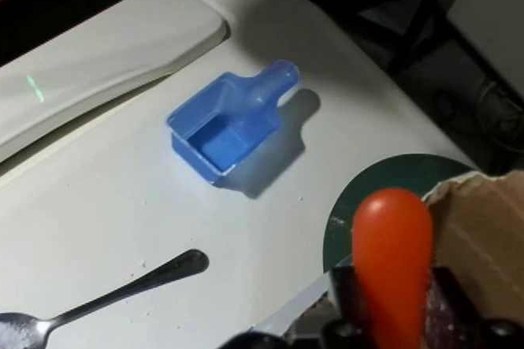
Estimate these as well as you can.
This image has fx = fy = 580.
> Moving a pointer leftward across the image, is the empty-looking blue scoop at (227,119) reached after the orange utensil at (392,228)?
yes
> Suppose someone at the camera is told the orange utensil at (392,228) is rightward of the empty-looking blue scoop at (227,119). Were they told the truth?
yes
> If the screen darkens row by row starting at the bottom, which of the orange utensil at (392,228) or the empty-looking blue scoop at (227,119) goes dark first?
the orange utensil
